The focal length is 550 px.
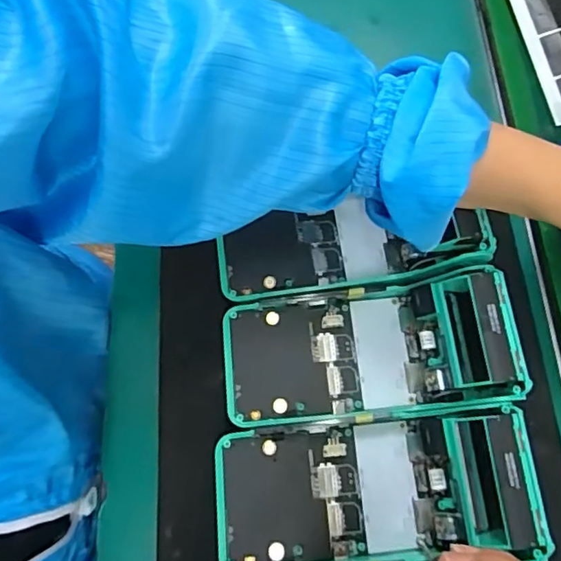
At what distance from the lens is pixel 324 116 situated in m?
0.26

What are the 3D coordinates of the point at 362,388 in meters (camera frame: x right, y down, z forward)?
(0.052, 0.066, 0.353)

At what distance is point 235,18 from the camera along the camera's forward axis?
248mm

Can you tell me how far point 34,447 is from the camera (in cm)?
25.6

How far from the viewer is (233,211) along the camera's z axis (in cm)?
29.1

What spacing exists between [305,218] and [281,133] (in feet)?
0.38

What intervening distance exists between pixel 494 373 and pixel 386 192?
0.380 feet

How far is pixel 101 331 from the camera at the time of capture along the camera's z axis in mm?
366

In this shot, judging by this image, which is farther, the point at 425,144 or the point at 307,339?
the point at 307,339

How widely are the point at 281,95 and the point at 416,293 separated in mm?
152

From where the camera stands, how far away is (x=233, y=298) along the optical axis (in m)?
0.36

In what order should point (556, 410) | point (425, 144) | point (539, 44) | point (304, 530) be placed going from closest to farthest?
point (425, 144), point (304, 530), point (556, 410), point (539, 44)

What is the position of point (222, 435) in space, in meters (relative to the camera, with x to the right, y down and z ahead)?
(-0.034, 0.089, 0.340)

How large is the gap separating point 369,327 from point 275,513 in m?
0.12

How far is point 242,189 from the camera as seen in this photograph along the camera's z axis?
0.925ft

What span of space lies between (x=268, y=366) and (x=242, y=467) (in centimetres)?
5.8

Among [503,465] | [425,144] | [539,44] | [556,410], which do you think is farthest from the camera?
[539,44]

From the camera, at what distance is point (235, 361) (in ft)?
1.16

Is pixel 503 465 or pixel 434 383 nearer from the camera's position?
pixel 503 465

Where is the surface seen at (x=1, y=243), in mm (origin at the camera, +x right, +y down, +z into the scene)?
(-126, -18, 254)

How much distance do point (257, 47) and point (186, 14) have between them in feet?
0.13

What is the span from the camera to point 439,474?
1.061ft

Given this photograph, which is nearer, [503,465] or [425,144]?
[425,144]
